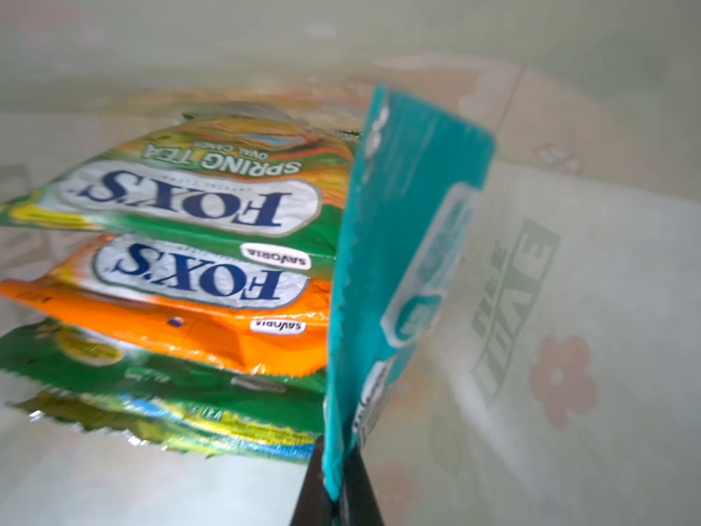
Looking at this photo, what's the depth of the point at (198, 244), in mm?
113
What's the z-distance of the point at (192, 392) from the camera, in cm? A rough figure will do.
12
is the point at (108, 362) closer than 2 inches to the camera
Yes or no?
No.
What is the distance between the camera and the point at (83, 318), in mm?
112
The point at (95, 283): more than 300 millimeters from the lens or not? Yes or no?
No.
